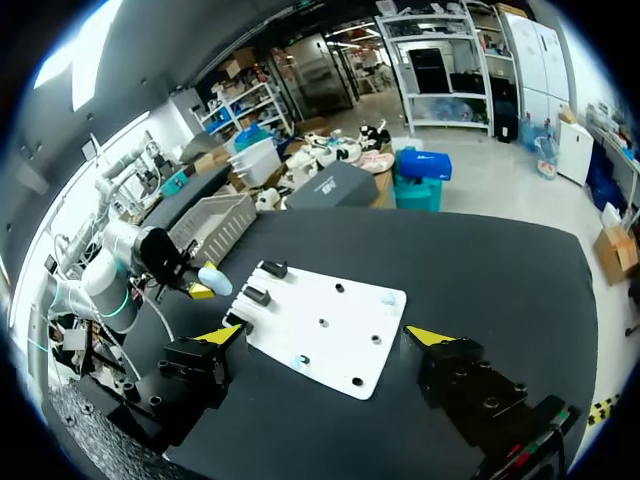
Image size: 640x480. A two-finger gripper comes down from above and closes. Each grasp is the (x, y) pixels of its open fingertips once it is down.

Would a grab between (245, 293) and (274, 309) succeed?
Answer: Yes

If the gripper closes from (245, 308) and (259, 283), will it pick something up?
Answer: Yes

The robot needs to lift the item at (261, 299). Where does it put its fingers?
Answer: [[251, 306], [263, 289]]

